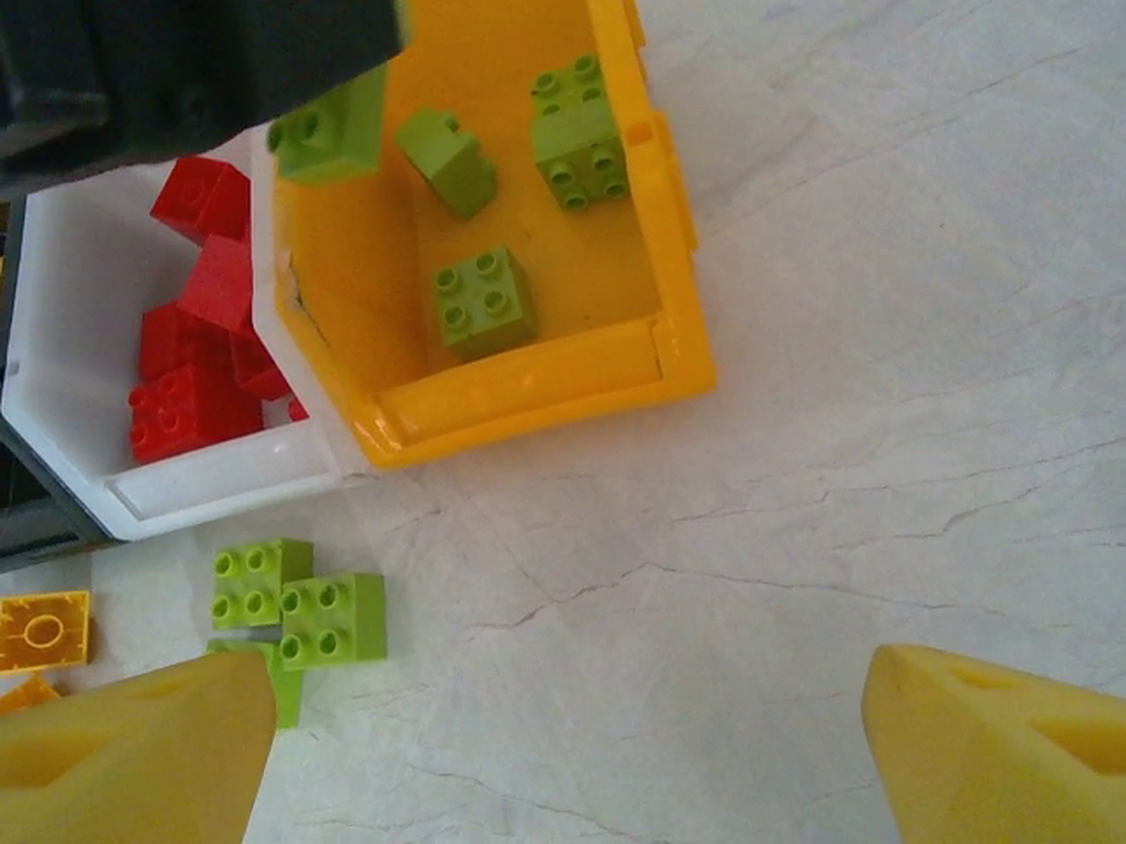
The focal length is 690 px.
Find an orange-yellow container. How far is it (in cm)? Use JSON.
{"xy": [361, 245], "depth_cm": 24.7}
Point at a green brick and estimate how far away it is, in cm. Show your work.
Position in the image: (252, 572)
Endpoints: (263, 542), (263, 625)
Size in pixels = 625 - 542 = 83 px
True size ~ 3.0 cm
Distance from the camera = focal length * true size / size in pixels = 690 * 3.0 / 83 = 24.9 cm
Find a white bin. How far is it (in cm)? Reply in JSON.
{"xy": [99, 262], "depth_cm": 28.5}
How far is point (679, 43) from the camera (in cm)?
28.1
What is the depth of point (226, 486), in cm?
25.4
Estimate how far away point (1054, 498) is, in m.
0.20
